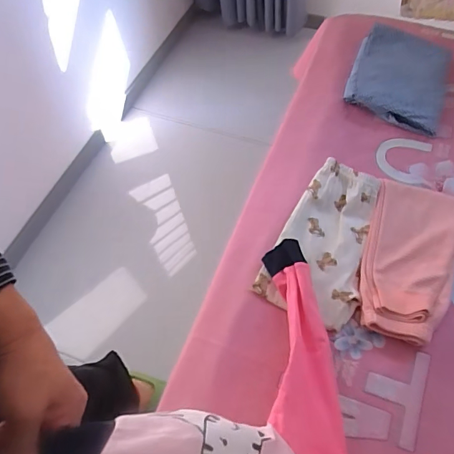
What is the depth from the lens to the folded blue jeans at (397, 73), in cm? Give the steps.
Opposite edges: (353, 63), (445, 97)
Physical size across the view ~ 20.6 cm
Size in the image = sqrt((445 - 353)**2 + (97 - 63)**2) = 98 px
Focal length ~ 420 px
Distance = focal length * physical size / size in the image = 420 * 20.6 / 98 = 88.3 cm
